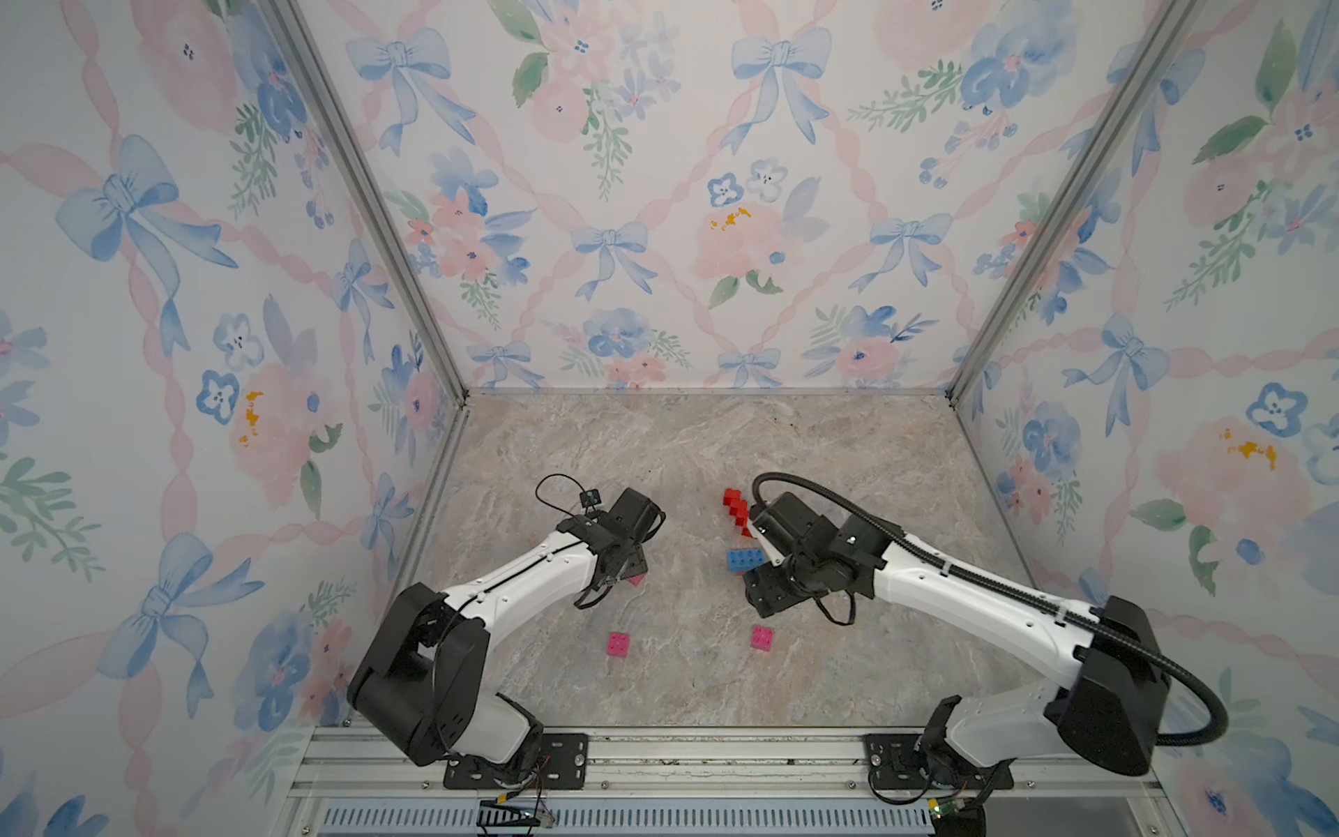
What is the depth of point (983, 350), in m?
1.136
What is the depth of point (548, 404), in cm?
120.5
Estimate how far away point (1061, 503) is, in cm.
93.6
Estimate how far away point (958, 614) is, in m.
0.495
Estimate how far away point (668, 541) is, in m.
0.986
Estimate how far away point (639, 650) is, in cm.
86.1
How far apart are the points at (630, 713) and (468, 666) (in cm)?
45.4
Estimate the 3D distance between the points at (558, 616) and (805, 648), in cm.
42.0
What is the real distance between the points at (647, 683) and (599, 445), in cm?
50.2
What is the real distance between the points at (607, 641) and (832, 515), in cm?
48.8
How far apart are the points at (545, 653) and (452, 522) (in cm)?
33.5
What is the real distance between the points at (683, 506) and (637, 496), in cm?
32.7
